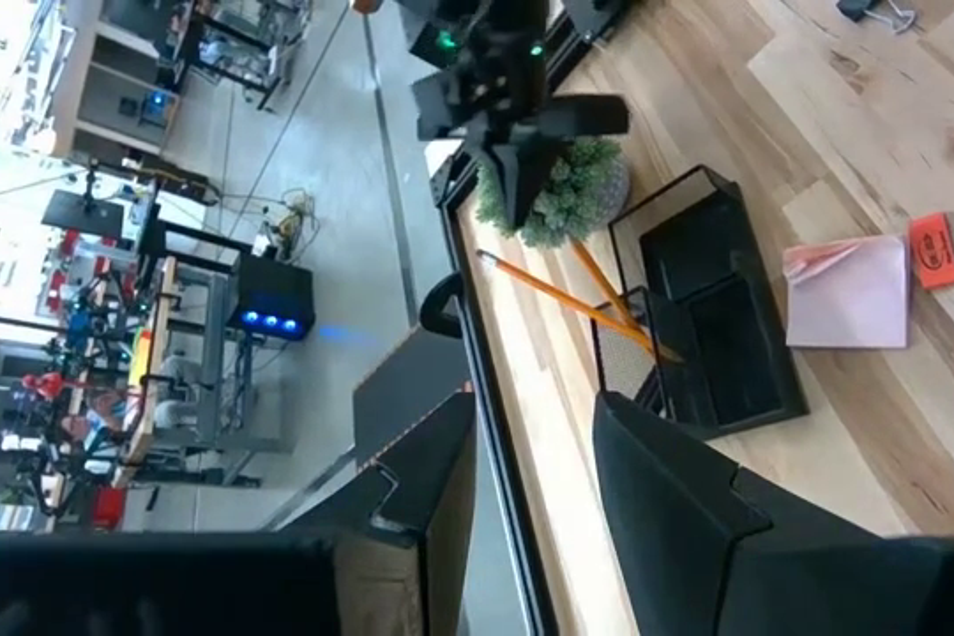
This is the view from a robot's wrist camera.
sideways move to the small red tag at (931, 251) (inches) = 10.7 to the right
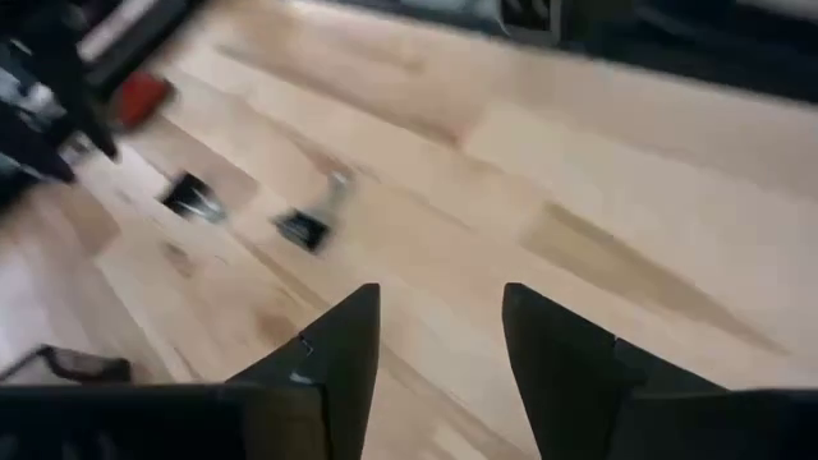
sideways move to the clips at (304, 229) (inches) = 3.2 to the left
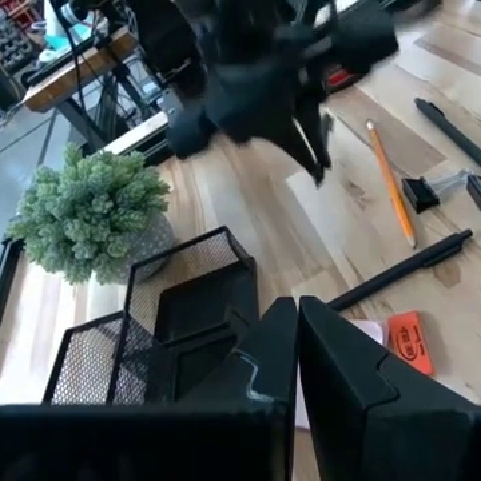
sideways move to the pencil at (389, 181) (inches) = 4.0 to the right
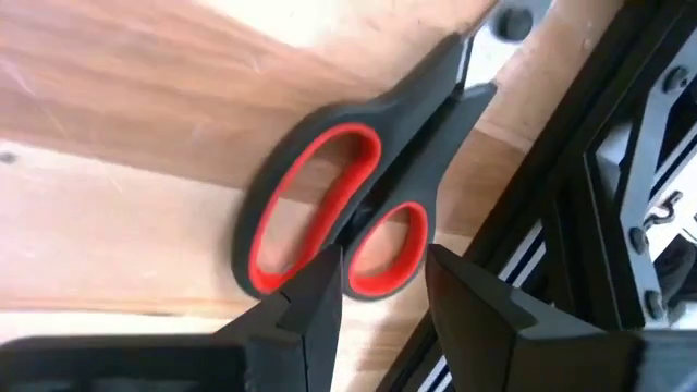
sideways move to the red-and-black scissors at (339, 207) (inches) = 0.6 to the left
